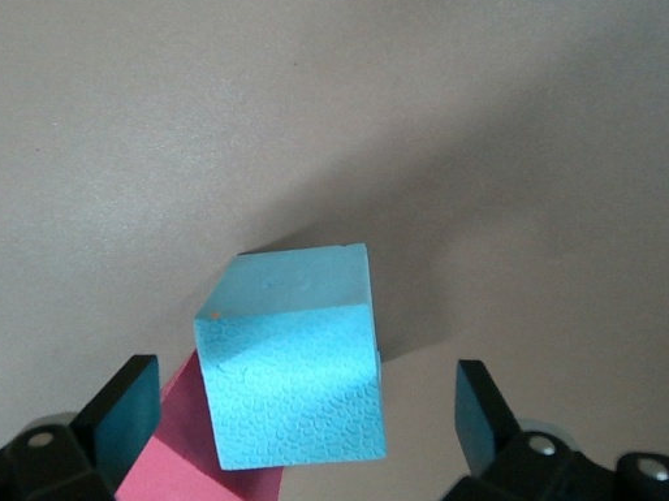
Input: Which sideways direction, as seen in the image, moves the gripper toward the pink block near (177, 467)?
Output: left
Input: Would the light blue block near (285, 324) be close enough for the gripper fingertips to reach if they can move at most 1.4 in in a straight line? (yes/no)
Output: yes
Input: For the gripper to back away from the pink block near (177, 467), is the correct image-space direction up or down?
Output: up
